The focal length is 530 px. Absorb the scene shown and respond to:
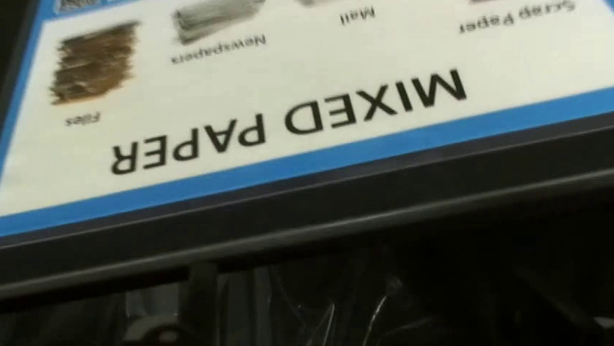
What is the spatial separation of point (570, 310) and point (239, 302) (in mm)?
480

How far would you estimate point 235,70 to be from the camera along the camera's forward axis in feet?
0.80

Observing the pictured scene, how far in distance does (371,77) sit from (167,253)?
0.11 m

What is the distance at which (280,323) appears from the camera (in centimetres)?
55.6

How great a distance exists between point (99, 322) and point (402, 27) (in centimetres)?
31.6

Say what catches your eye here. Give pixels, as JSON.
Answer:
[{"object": "clear plastic liner", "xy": [323, 318]}]

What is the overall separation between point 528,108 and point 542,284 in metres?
0.08

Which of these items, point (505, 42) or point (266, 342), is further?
point (266, 342)

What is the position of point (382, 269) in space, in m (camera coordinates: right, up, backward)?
(0.079, -0.103, -0.565)

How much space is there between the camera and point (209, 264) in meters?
0.15

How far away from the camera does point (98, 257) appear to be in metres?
0.19

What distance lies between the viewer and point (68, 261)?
0.19 metres

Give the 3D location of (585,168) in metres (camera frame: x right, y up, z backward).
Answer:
(0.092, 0.001, -0.185)

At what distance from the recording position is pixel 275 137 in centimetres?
21.4

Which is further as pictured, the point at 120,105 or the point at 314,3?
the point at 314,3

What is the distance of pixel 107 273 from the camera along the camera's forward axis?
18.9 cm

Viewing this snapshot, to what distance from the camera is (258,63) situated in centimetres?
24.5

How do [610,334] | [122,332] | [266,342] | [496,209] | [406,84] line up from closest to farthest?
1. [610,334]
2. [496,209]
3. [406,84]
4. [122,332]
5. [266,342]
